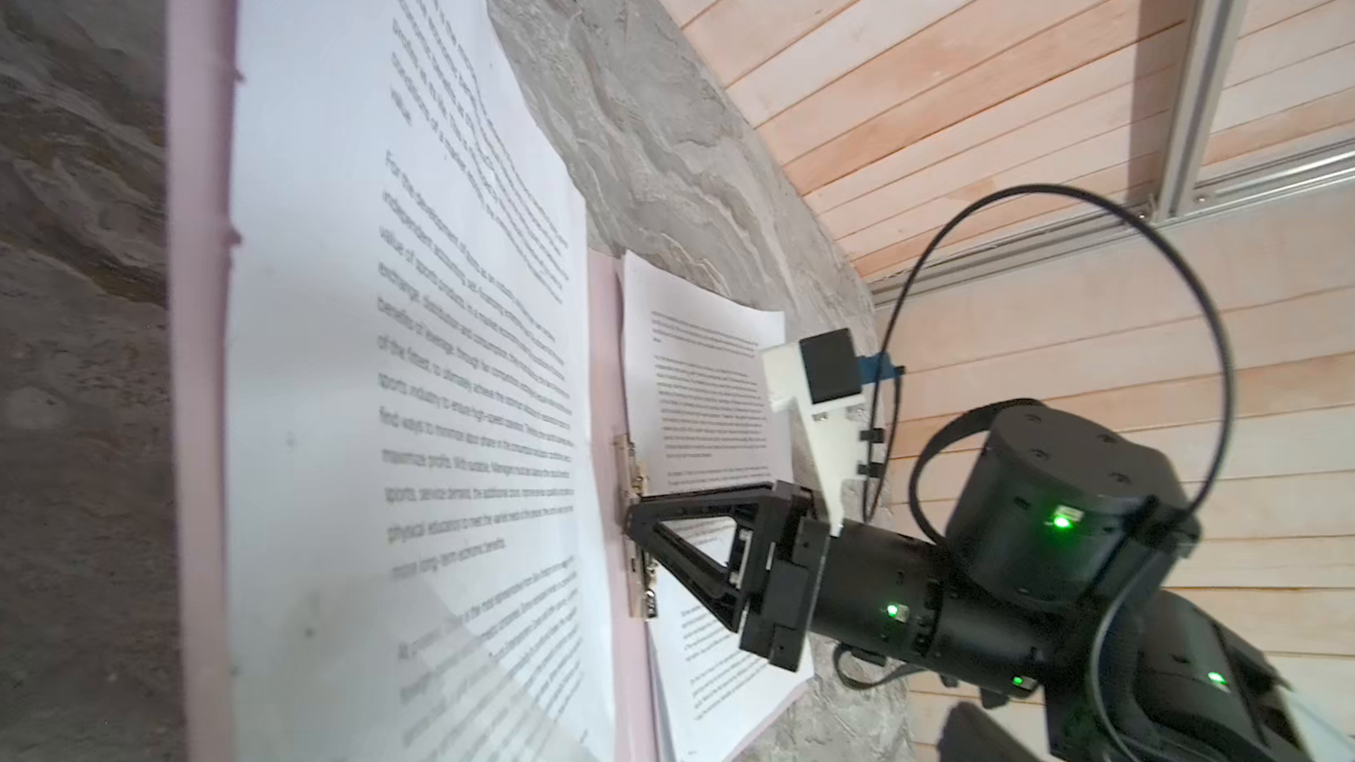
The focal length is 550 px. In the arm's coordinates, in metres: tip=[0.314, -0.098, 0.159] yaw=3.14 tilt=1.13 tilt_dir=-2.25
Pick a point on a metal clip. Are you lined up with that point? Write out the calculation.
Metal clip: at (634, 478)
Going straight down, the gripper lands at: (298, 687)
Error right in the picture ~ 0.153 m
Error up in the picture ~ 0.090 m
Picture right, in the arm's axes = (cos(yaw), sin(yaw)) = (cos(3.14), sin(3.14)) = (-1.000, 0.002)
Picture up, in the arm's axes = (-sin(yaw), cos(yaw)) = (-0.002, -1.000)
Move = error right * picture right + error up * picture up = 0.153 * (-1.000, 0.002) + 0.090 * (-0.002, -1.000) = (-0.153, -0.090) m
Target = tip + move = (0.314, -0.098) + (-0.153, -0.090) = (0.161, -0.188) m
Distance to move = sqrt((-0.153)**2 + (-0.090)**2) = 0.178 m
Lined up (within 0.02 m)? 0.178 >= 0.02, so no
